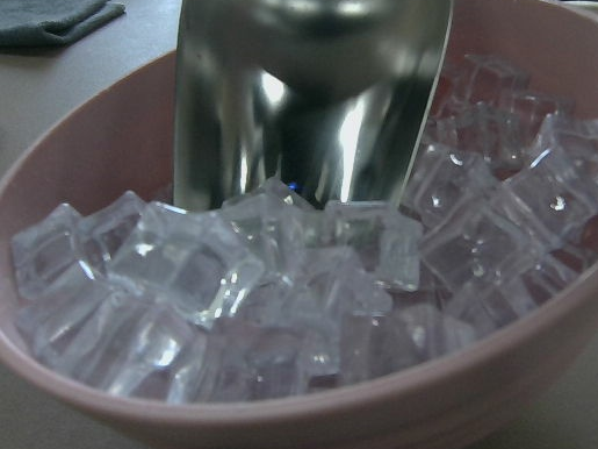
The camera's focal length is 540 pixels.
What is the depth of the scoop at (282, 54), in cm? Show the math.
Actual span ≈ 9.3 cm
Endpoints: (177, 54), (442, 54)
Span in pixels = 442 - 177 = 265 px
Depth = focal length * actual span / span in pixels = 540 * 9.3 / 265 = 19.0 cm
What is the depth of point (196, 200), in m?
0.19
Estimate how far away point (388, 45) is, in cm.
18.4
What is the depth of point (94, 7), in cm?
50.2
